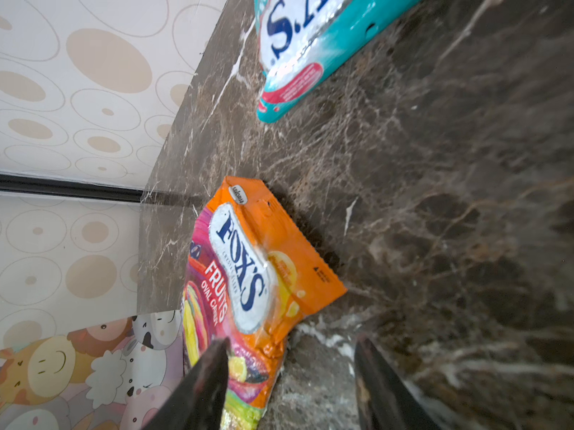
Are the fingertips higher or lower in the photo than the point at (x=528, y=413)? The fingertips are higher in the photo.
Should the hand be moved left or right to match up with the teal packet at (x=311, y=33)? To grasp the teal packet at (x=311, y=33), the jaws have to slide right.
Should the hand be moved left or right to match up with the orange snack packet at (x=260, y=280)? To grasp the orange snack packet at (x=260, y=280), the jaws have to slide left.
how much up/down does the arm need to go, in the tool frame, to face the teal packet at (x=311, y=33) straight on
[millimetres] Relative to where the jaws point in the wrist view, the teal packet at (x=311, y=33) is 105 millimeters up.
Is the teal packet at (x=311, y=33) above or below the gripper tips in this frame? The teal packet at (x=311, y=33) appears above the gripper tips in the frame.
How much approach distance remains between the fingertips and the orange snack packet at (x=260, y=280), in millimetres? Ignoring sideways offset, the orange snack packet at (x=260, y=280) is ahead of the fingertips along the approach axis by 37 millimeters.
